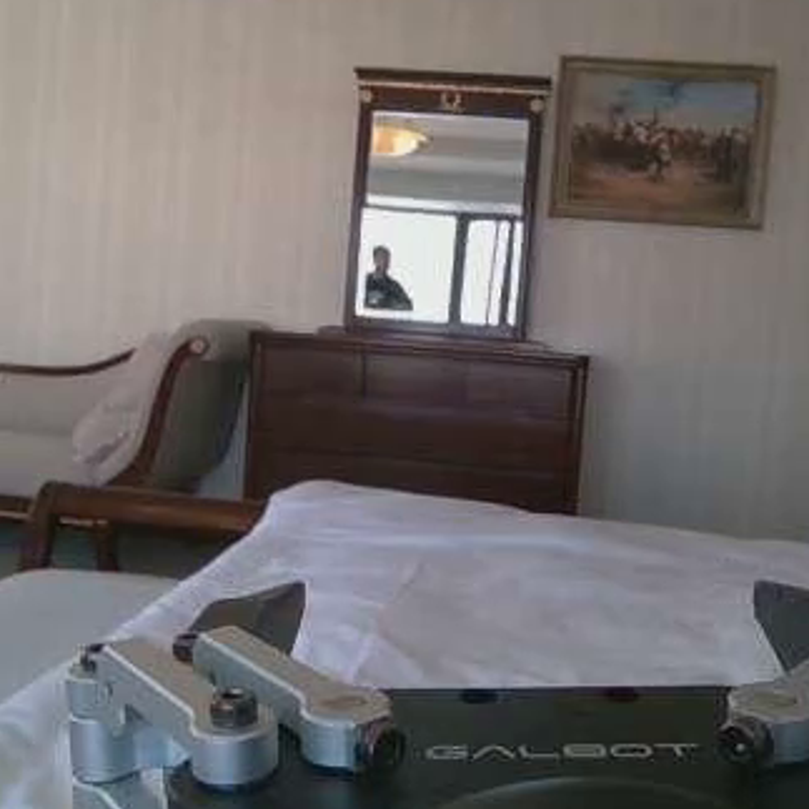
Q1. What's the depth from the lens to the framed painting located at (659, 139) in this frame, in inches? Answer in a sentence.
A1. The framed painting located at (659, 139) appears at a camera distance of 146.8 in.

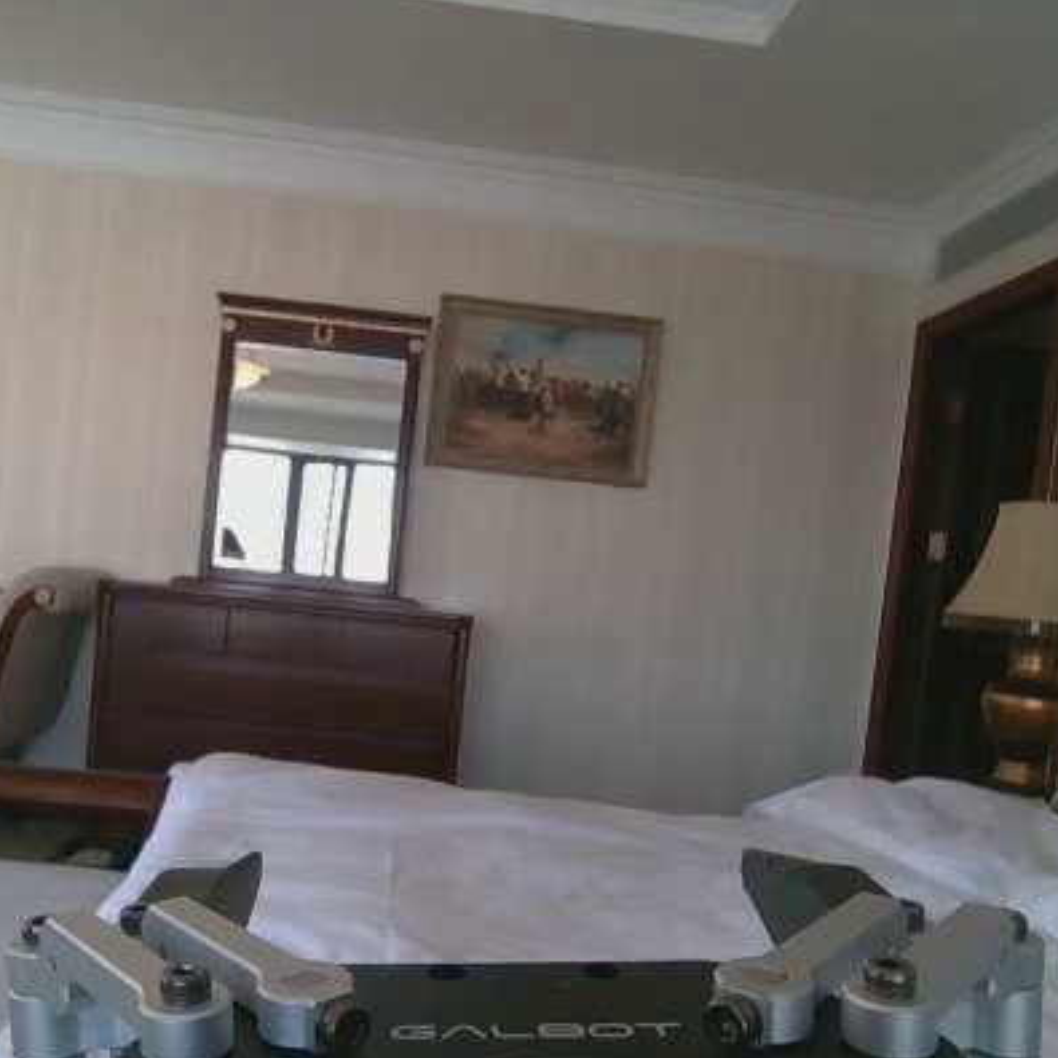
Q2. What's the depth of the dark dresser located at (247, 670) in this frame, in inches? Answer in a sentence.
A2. The dark dresser located at (247, 670) appears at a camera distance of 129.7 in.

